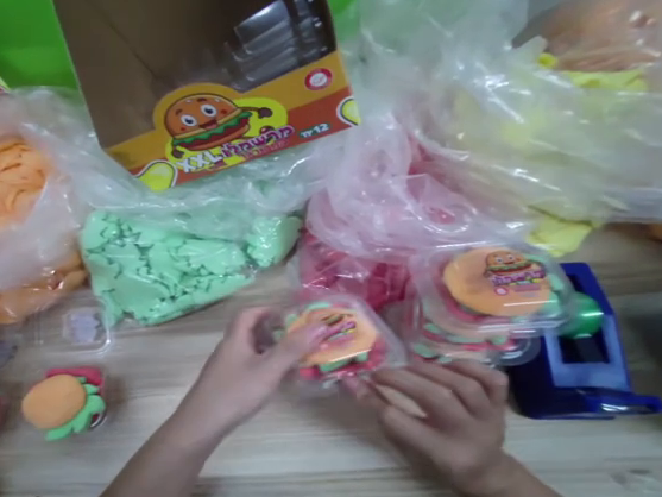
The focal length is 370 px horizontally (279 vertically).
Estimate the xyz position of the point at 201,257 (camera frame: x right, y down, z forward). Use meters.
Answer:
(-0.125, 0.011, 0.348)

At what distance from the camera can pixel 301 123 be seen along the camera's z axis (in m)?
0.296

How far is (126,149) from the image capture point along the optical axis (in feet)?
0.928

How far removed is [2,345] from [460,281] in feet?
1.439

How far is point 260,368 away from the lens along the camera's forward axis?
21.3 cm

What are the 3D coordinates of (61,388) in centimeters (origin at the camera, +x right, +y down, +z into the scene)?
(-22.8, 15.9, 26.1)

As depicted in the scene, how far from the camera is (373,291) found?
0.368 meters

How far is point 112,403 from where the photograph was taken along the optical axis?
0.287 meters

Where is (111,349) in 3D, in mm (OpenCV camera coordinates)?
(-220, 136, 329)

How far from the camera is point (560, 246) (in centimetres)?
43.2

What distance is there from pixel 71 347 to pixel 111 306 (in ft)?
0.236

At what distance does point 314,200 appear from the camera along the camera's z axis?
341 millimetres

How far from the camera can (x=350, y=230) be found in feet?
1.060

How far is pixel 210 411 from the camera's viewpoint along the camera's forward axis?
193 mm
